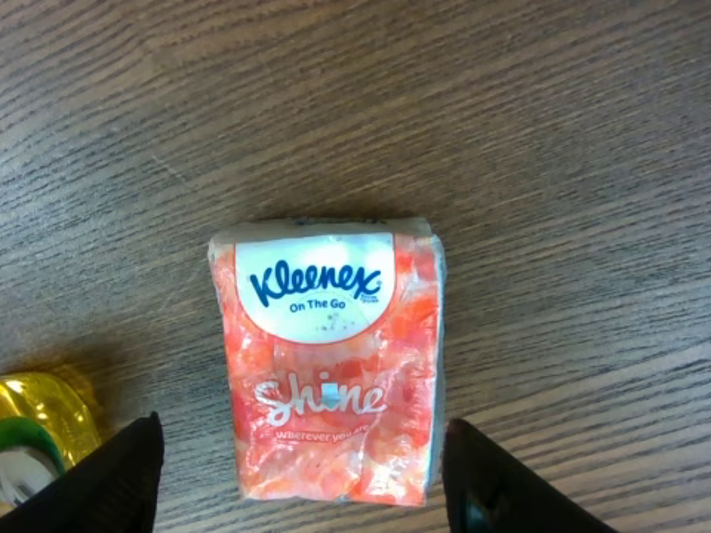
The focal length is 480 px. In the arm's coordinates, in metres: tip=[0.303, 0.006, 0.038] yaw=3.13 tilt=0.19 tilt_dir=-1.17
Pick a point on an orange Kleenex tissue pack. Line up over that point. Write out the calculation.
Orange Kleenex tissue pack: at (328, 286)
Spot straight below the gripper: (309, 383)
Offset right in the picture ≈ 0.004 m
Offset up in the picture ≈ 0.025 m
Picture right, in the arm's axes = (cos(yaw), sin(yaw)) = (cos(3.13), sin(3.13)) = (-1.000, 0.012)
Picture up, in the arm's axes = (-sin(yaw), cos(yaw)) = (-0.012, -1.000)
Move = offset right × picture right + offset up × picture up = 0.004 × (-1.000, 0.012) + 0.025 × (-0.012, -1.000) = (-0.004, -0.025) m
Goal = tip + move = (0.303, 0.006) + (-0.004, -0.025) = (0.299, -0.019) m
Length of the move = √((-0.004)² + (-0.025)²) = 0.025 m
Lined up before the move (within 0.02 m)? 0.025 ≥ 0.02, so no
